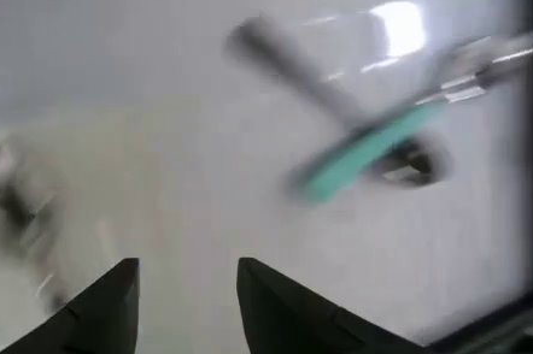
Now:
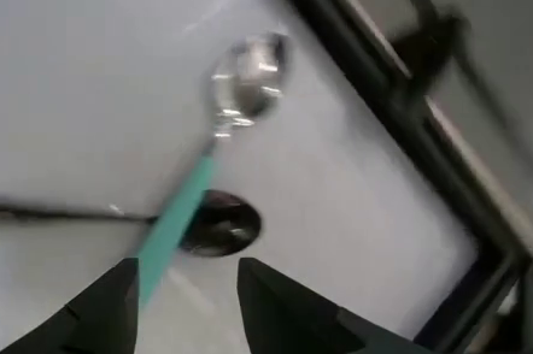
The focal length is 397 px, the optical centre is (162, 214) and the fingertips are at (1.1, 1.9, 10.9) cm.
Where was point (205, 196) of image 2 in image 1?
[404, 139]
